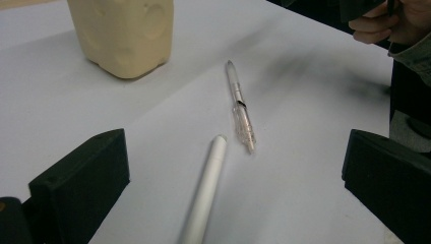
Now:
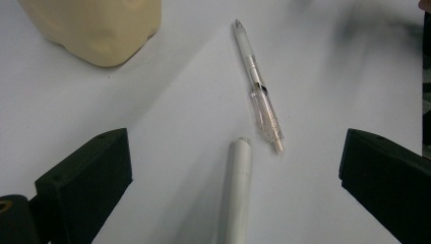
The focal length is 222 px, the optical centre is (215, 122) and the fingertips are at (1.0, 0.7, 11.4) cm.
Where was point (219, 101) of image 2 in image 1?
[206, 111]
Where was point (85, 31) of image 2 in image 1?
[115, 47]
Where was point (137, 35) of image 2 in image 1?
[150, 58]
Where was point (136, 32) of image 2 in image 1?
[149, 55]
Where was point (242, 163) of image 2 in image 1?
[217, 151]
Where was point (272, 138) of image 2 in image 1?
[246, 139]
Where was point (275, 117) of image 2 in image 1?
[251, 125]
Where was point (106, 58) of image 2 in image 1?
[125, 70]
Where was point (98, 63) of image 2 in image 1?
[118, 75]
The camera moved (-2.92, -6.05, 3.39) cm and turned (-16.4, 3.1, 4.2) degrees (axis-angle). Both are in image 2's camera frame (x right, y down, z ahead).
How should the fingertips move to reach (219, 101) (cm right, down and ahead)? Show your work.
In image 1: (206, 111)
Lens distortion: small
Without the rotation = (206, 111) rotated by (16.4, -3.1, -4.2) degrees = (190, 46)
Shift in y = 46 - 101 = -55 px
Pixels from centre = 46 - 122 = -76 px
Depth = (focal length × move down - pixels from centre × move ahead) / shift = (222 × (-6.05) - (-76) × 3.39) / (-55) = (-1343.1 - (-257.64)) / (-55) = -1085.46 / (-55) = 19.7 cm
Right of the camera = (x - centre x) × depth / focal length = (219 - 215) × 19.7 / 222 = 0.4 cm
Down from the camera = (y - centre y) × depth / focal length = (101 - 122) × 19.7 / 222 = -1.9 cm
Offset = (right, down, depth) - fingertips = (0.4, -1.9, 19.7) - (1.0, 0.7, 11.4) = (-0.6, -2.6, 8.3) cm
Between the fingers? no
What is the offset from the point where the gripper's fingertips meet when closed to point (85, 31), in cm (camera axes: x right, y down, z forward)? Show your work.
In image 1: (115, 47)
Lens distortion: small
Without the rotation = (115, 47) rotated by (16.4, -3.1, -4.2) degrees = (74, -27)
Shift in y = -27 - 31 = -58 px
Pixels from centre = -27 - 122 = -149 px
Depth = (focal length × move down - pixels from centre × move ahead) / shift = (222 × (-6.05) - (-149) × 3.39) / (-58) = (-1343.1 - (-505.11)) / (-58) = -837.99 / (-58) = 14.4 cm
Right of the camera = (x - centre x) × depth / focal length = (85 - 215) × 14.4 / 222 = -8.4 cm
Down from the camera = (y - centre y) × depth / focal length = (31 - 122) × 14.4 / 222 = -5.9 cm
Offset = (right, down, depth) - fingertips = (-8.4, -5.9, 14.4) - (1.0, 0.7, 11.4) = (-9.4, -6.6, 3.0) cm
Between the fingers? no
